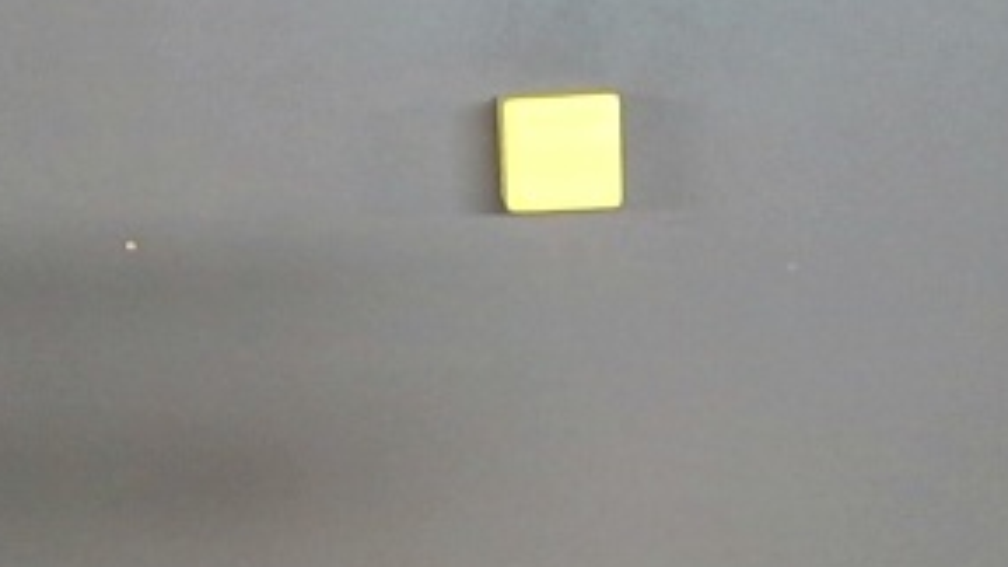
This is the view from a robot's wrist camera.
[request] I'm wondering whether the block @ (558, 148) is less wide than 3.2 cm. True or false?
[reply] False
[request] What is the distance between the camera and the block @ (558, 148)? [cm] Answer in a sentence.
[reply] The estimated depth of the block @ (558, 148) from the camera is 58.4 cm.
